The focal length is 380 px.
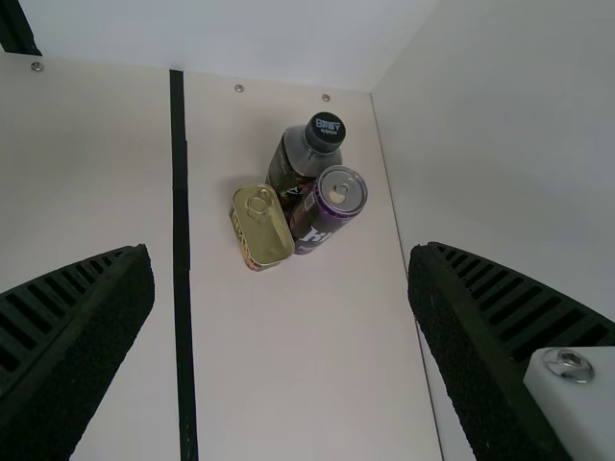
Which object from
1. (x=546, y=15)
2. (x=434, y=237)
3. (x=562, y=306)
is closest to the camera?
(x=562, y=306)

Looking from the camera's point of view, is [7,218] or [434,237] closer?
[7,218]

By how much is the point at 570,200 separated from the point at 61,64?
607 mm

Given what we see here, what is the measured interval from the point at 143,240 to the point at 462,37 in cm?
45.1

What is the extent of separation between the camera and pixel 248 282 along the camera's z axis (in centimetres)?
47.4

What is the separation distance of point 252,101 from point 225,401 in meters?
0.411

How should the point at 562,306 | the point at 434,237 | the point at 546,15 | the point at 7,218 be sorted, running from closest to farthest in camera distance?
the point at 562,306
the point at 546,15
the point at 7,218
the point at 434,237

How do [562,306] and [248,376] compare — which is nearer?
[562,306]

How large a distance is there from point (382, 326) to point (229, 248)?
232 millimetres

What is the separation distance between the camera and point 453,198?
0.471m

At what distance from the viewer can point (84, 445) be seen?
1.209 ft

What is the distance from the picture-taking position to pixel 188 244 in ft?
1.526

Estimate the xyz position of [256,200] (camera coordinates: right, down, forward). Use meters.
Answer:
(-0.064, -0.036, 0.463)

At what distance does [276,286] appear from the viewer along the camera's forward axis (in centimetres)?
48.4

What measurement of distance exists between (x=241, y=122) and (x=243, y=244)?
0.648 ft

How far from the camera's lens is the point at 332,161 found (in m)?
0.415

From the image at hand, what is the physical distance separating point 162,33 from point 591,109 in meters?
0.477

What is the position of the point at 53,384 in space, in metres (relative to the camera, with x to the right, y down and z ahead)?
(-0.044, 0.026, 0.064)

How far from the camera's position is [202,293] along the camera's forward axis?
1.480 ft

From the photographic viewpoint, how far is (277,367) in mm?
452

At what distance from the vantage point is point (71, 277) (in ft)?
0.281

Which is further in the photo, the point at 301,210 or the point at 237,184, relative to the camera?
the point at 237,184

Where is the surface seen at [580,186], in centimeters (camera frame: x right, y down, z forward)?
(23.7, -3.7, 32.4)
